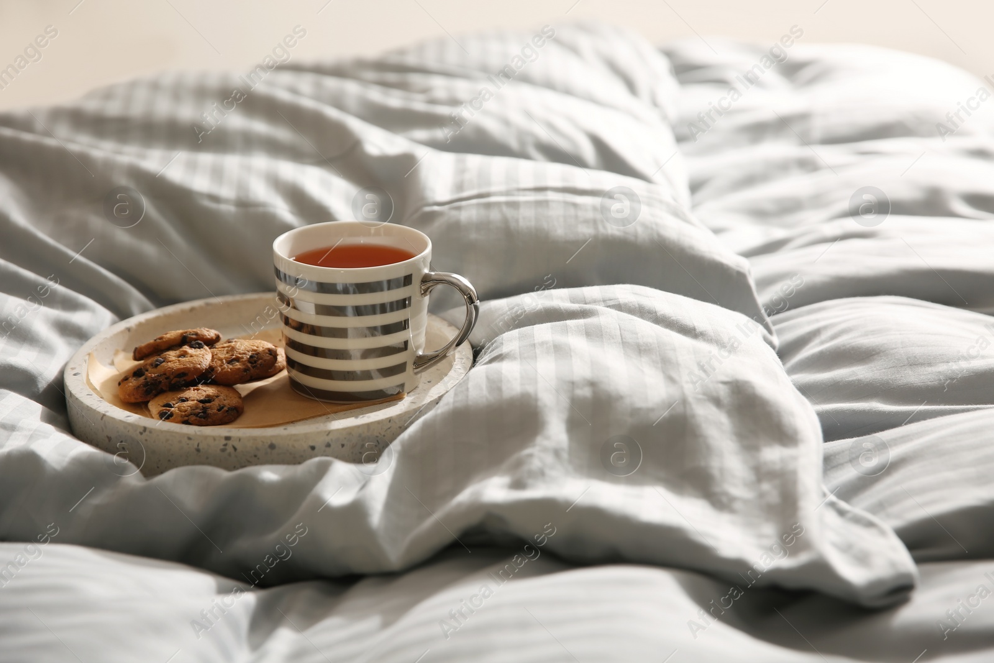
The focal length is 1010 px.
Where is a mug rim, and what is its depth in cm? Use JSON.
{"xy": [354, 225], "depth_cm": 64.1}
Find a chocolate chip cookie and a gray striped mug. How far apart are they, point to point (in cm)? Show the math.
Chocolate chip cookie: pixel (198, 406), depth ≈ 56.4 cm
Gray striped mug: pixel (360, 308), depth ≈ 58.3 cm
Gap across the image ≈ 10.3 cm
Depth gap = 58.3 - 56.4 = 1.9 cm
Straight-line distance = sqrt(gap across the image^2 + depth gap^2) = sqrt(10.3^2 + 1.9^2) = 10.5 cm
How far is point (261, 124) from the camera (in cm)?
81.5
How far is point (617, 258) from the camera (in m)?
0.693
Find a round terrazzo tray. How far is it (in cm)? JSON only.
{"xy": [243, 442], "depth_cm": 54.2}
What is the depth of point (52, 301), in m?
0.680
